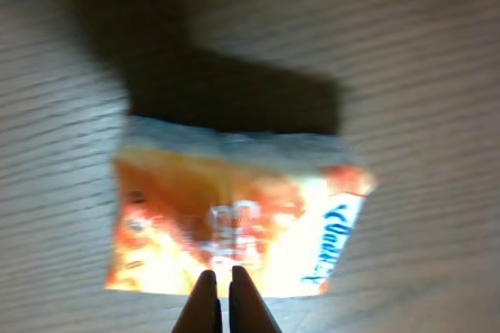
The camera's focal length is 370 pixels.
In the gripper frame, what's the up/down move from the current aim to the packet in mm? up 23 mm
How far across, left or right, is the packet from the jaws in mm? right 6 mm
